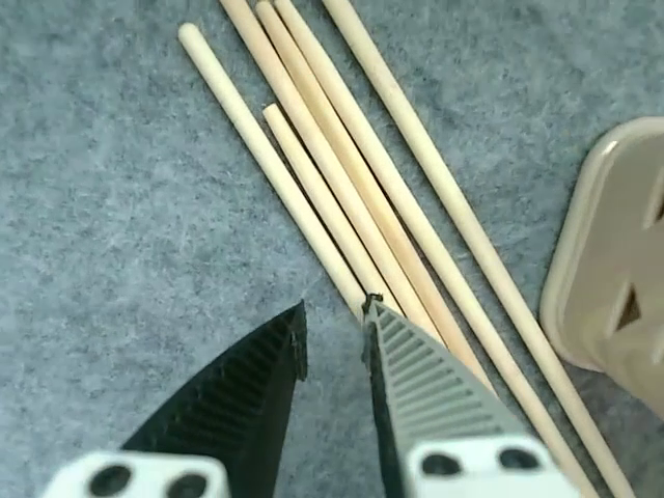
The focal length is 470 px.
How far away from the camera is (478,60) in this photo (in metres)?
0.13

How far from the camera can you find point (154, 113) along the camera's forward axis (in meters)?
0.12

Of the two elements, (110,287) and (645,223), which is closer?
(645,223)

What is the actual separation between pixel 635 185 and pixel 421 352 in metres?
0.07

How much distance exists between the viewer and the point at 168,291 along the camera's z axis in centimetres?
13.2

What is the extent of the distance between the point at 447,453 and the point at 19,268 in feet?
0.40

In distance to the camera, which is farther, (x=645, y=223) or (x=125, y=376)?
(x=125, y=376)

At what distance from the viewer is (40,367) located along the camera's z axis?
0.13 m

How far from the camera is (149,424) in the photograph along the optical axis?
8.5cm

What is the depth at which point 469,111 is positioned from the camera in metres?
0.13

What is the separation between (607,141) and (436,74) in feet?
0.16

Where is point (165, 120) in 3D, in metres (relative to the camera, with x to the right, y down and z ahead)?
(-0.044, -0.034, 0.125)

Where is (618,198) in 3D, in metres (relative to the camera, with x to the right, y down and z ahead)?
(0.072, -0.013, 0.118)

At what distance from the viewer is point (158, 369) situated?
13.5 cm

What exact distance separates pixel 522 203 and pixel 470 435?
0.258 ft

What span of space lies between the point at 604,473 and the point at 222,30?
0.556ft

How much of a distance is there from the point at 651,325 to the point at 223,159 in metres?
0.11

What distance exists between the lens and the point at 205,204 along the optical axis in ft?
0.42

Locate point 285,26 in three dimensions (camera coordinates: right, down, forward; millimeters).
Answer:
(-12, -58, 122)

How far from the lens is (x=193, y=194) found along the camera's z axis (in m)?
0.13
